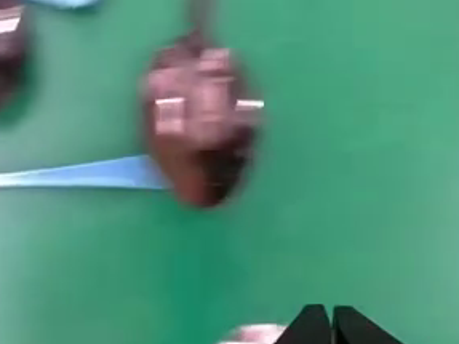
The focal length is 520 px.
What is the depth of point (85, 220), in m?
0.184
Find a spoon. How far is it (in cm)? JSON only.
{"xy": [200, 106], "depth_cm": 17.3}
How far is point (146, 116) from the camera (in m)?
0.180
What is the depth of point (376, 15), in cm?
21.5
